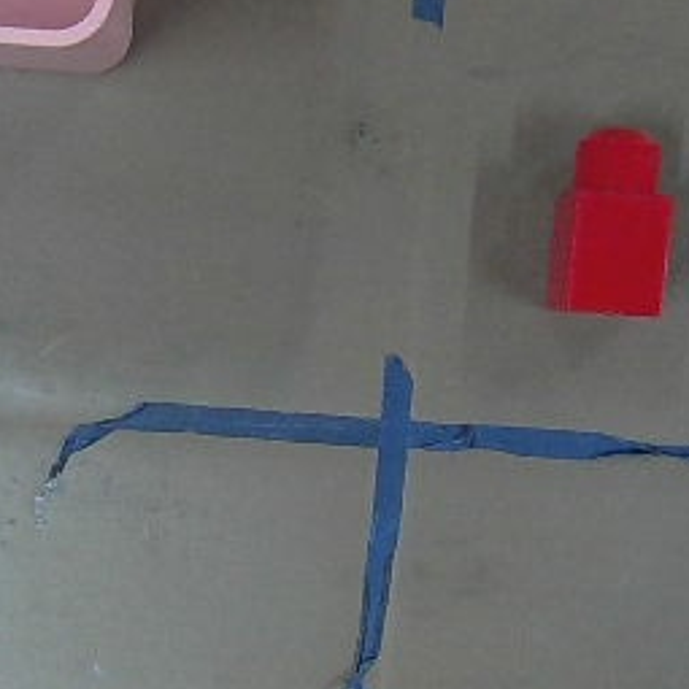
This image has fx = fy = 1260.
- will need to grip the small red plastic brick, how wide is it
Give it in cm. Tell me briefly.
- Around 3.4 centimetres across.
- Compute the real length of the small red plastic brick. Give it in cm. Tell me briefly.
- Best guess, 5.7 centimetres.
